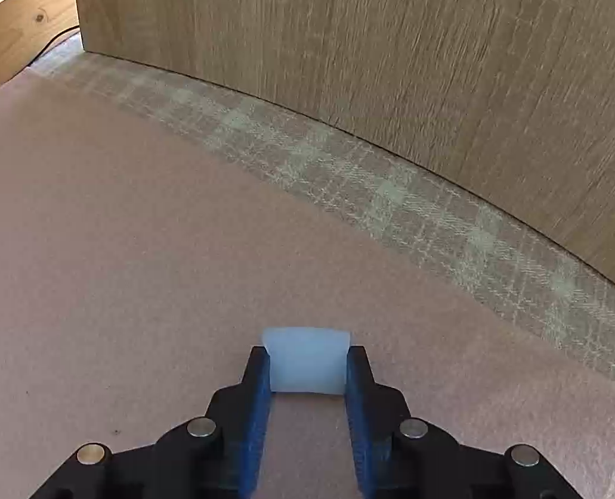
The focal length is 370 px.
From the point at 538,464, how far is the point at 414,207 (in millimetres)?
127

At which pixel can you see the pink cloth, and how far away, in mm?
(67, 327), 135 mm

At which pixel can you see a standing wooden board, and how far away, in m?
[425, 30], 0.134 m

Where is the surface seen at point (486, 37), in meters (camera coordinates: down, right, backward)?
(-0.088, 0.073, -0.120)

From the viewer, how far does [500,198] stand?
0.534ft

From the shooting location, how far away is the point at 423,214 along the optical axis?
165 mm

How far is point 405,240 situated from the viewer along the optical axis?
15.7 centimetres

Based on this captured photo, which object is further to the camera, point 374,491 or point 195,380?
point 195,380

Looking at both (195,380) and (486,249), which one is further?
(486,249)

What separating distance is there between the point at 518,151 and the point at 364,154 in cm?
7.8

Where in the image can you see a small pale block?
[305, 367]

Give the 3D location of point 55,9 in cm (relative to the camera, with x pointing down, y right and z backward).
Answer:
(-27.5, -28.0, -27.5)

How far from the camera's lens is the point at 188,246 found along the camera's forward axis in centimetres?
15.6

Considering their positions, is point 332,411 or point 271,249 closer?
point 332,411

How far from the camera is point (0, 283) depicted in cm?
14.6

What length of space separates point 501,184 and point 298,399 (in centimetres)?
13.3

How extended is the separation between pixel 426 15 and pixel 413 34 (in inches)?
0.47

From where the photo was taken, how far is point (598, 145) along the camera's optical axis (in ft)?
0.384

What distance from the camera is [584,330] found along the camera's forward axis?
13.2 centimetres

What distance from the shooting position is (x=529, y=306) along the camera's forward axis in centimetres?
13.9
